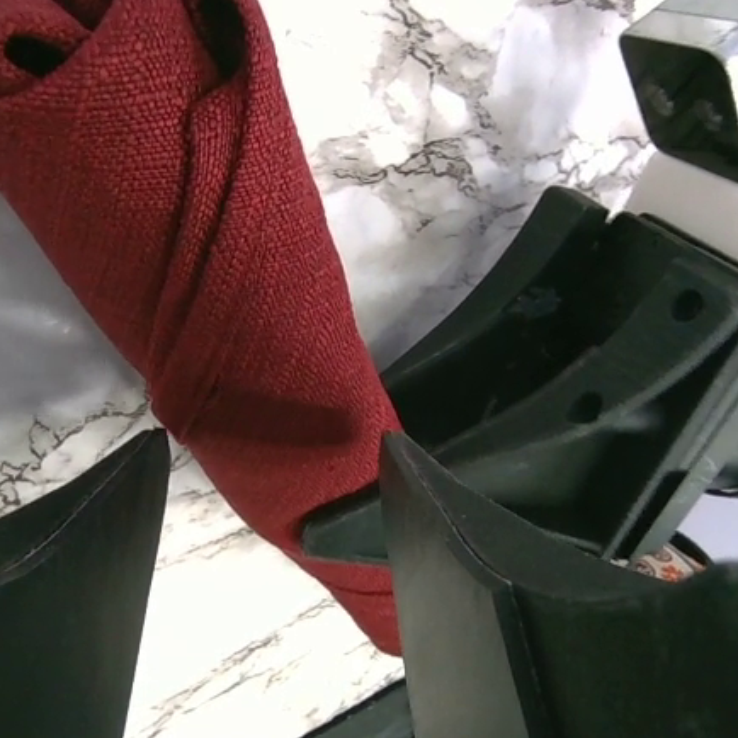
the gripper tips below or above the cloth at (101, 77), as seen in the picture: Below.
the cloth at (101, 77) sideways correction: Left: 1 in.
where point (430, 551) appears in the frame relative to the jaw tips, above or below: Below.
